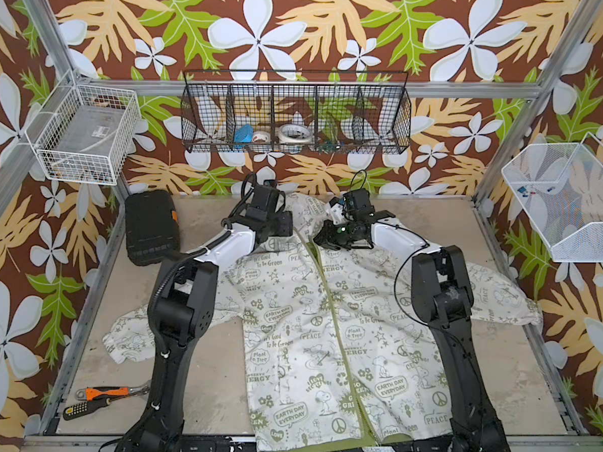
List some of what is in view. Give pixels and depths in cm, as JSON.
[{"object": "black wire basket", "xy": [302, 112], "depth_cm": 100.3}, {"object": "white tape roll", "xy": [288, 133], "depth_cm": 100.3}, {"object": "white wire basket", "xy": [84, 131], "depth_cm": 87.3}, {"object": "black plastic case", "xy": [151, 217], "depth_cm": 110.6}, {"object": "white mesh basket", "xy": [565, 188], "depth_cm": 89.2}, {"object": "blue object in basket", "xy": [243, 134], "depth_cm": 95.2}]
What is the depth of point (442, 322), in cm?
66.2
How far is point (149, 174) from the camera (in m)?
1.204
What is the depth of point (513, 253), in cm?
110.4
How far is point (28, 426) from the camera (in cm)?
79.0
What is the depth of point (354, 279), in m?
1.030
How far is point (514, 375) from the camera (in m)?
0.878
